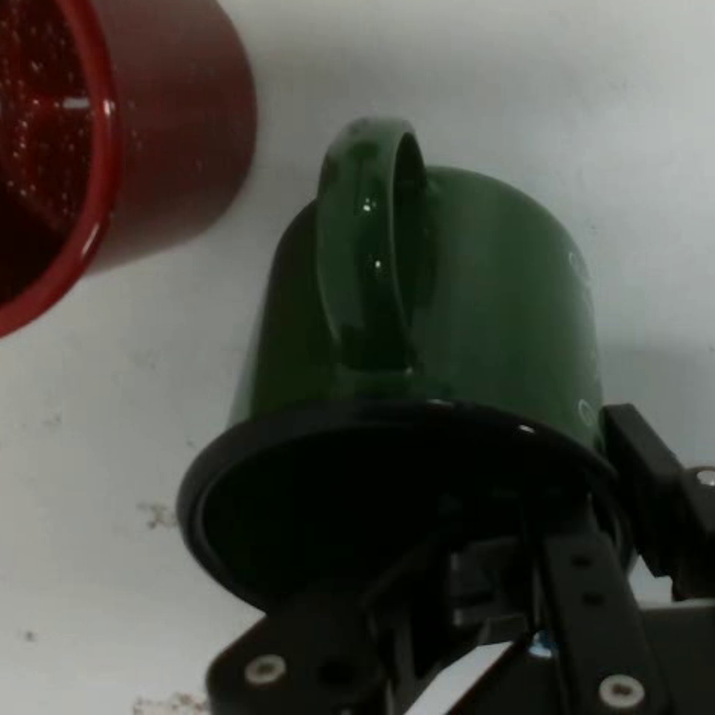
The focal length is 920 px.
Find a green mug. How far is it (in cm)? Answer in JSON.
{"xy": [422, 381], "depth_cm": 14.5}
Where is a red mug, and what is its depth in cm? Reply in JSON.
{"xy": [111, 93], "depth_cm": 17.5}
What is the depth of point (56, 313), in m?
0.285
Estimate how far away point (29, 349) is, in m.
0.290
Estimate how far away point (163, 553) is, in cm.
30.3
